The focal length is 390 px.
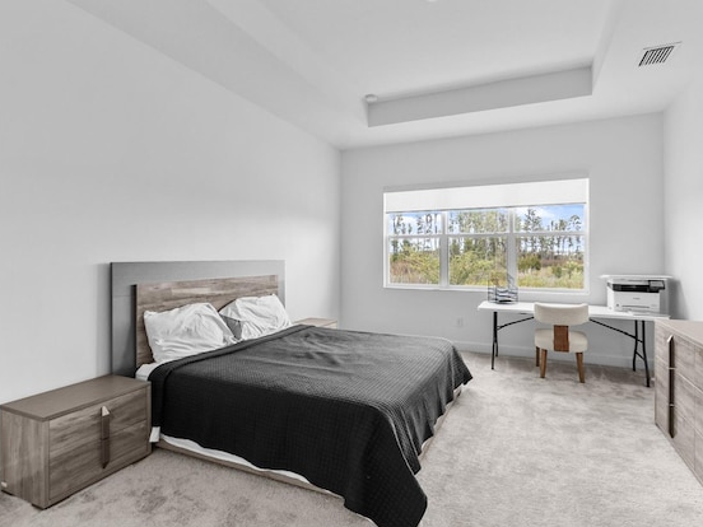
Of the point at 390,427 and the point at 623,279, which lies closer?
the point at 390,427

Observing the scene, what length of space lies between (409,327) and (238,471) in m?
3.27

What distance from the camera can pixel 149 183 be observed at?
2974mm

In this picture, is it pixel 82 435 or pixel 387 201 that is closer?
pixel 82 435

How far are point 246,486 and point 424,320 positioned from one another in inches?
133

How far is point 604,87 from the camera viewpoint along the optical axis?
3374 mm

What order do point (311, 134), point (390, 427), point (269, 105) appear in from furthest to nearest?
point (311, 134), point (269, 105), point (390, 427)

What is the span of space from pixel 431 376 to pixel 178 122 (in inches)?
107

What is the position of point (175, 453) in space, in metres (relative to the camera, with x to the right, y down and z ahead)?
(-1.08, 1.17, 2.48)

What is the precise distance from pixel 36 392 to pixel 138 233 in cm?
114

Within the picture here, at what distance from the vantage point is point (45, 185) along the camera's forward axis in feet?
7.73

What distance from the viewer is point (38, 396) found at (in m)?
2.27

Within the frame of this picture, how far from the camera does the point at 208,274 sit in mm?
3438

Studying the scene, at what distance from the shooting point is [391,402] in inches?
79.2

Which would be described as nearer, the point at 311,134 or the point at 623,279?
the point at 623,279

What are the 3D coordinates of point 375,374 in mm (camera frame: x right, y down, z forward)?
(147, 677, 2393)

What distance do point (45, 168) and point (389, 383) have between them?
2.34 metres

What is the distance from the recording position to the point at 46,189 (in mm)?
2362

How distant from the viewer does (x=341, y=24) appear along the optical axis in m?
2.93

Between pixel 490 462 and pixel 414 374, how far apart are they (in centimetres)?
65

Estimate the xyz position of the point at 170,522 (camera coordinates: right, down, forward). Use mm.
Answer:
(-821, 1178, 1835)

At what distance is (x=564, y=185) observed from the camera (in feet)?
14.4

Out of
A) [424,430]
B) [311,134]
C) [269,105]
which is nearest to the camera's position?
[424,430]
